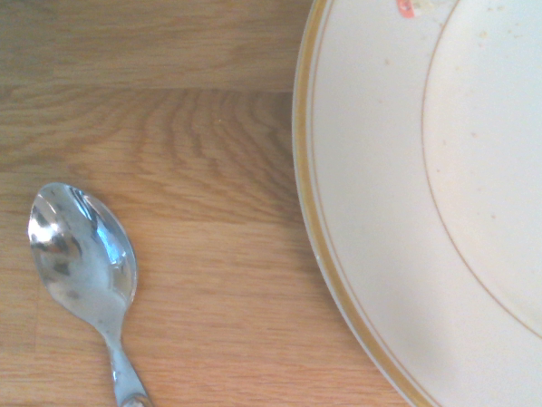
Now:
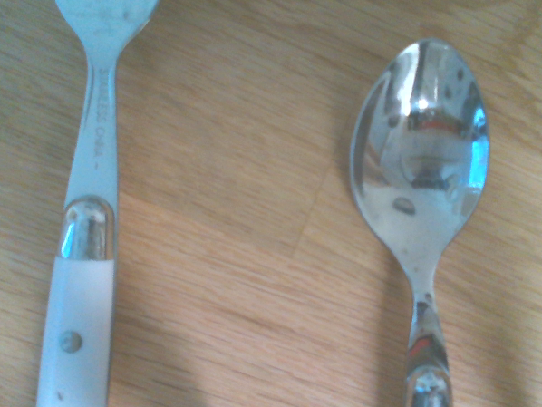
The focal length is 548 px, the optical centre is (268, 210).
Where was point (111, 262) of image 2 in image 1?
out of view
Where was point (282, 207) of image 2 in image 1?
[17, 320]
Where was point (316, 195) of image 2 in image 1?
[38, 303]
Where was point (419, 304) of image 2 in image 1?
[116, 355]
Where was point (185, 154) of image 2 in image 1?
out of view
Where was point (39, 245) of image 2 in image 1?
out of view
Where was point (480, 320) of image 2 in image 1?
[179, 347]
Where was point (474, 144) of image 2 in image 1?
[102, 239]
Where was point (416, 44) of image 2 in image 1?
[41, 191]
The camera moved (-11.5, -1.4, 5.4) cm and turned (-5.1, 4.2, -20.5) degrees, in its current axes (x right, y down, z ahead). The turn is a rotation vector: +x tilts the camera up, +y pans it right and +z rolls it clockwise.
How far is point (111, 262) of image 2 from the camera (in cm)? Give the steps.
In image 1: out of view, so can't triangulate
Estimated depth ≈ 12.7 cm
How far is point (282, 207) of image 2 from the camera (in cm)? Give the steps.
In image 1: (17, 320)
Lens distortion: small
With the camera's turn undone = (17, 320) rotated by (5.1, -4.2, 20.5) degrees = (-46, 170)
Disparity in x = -46 - 282 = -328 px
Pixels from centre = -46 - 268 = -314 px
Depth = (focal length * move right - pixels from centre * move ahead) / disparity = (548 * (-11.5) - (-314) * 5.4) / (-328) = (-6302 - (-1695.6)) / (-328) = -4606.4 / (-328) = 14.0 cm
